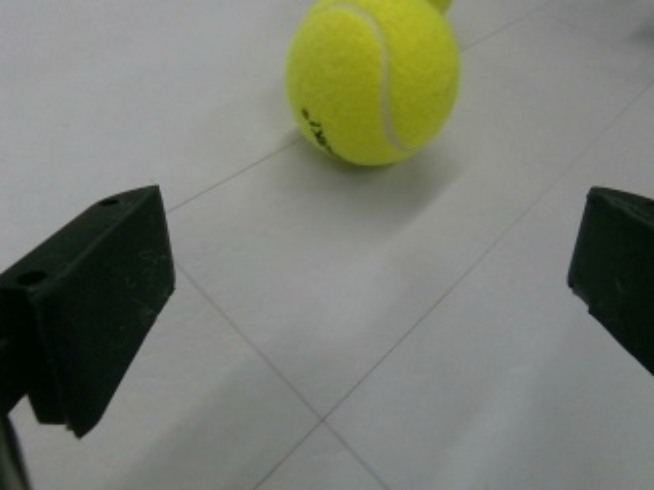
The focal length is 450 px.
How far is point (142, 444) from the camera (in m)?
0.113
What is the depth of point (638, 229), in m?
0.077
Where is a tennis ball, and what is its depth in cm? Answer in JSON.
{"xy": [370, 64], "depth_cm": 14.2}
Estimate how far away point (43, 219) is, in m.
0.152
